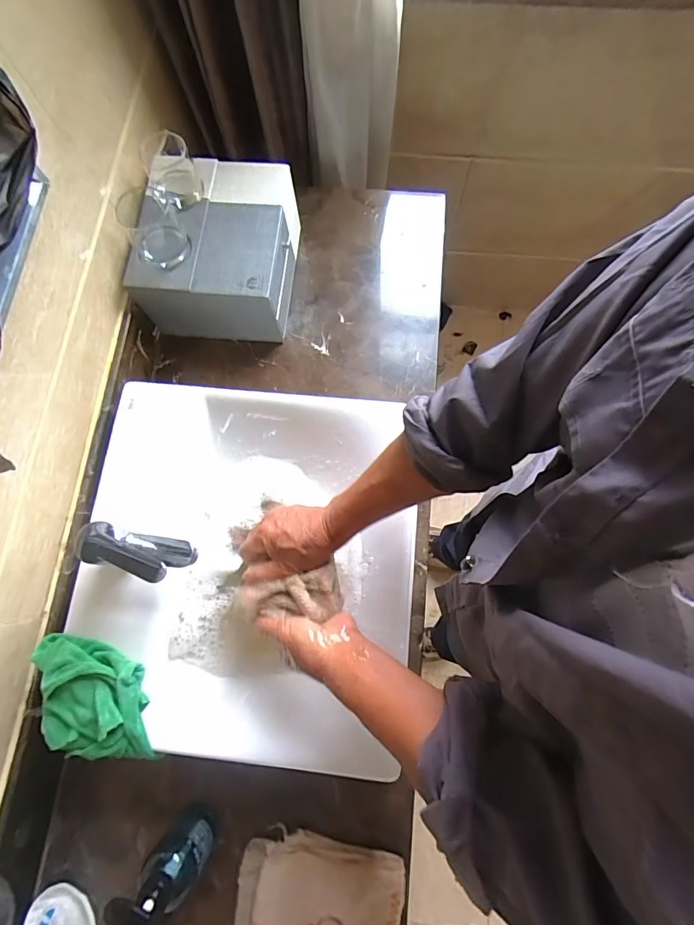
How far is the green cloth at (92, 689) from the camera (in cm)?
52.0
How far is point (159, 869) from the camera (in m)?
0.51
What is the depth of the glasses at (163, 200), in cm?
65.2
